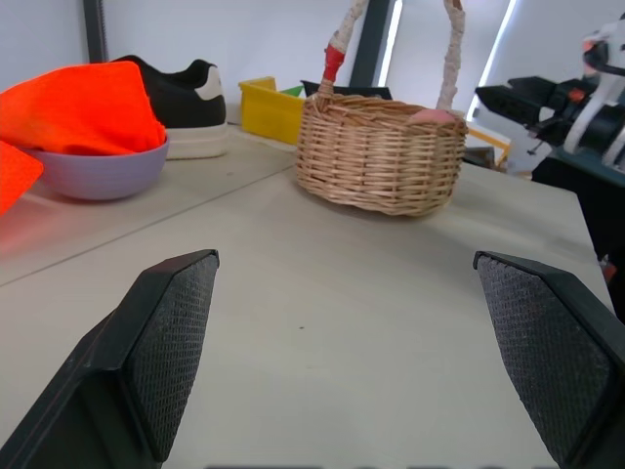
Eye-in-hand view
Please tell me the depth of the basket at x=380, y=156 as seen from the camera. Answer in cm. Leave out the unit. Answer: 38.6
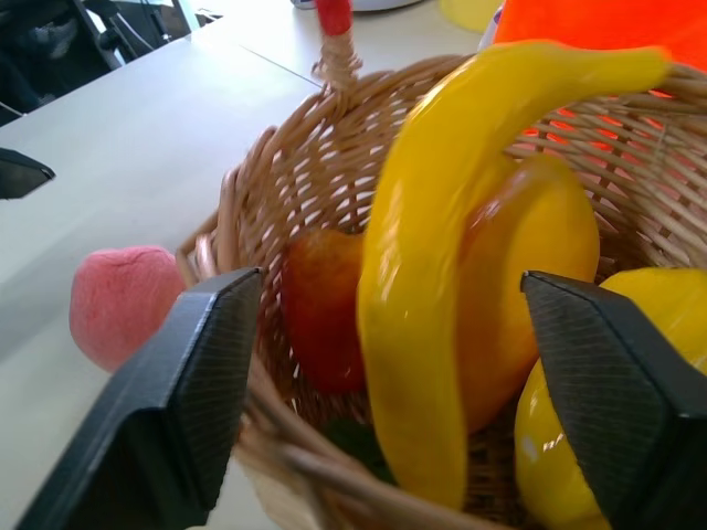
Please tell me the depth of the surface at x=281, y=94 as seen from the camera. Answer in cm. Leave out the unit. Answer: 42.8
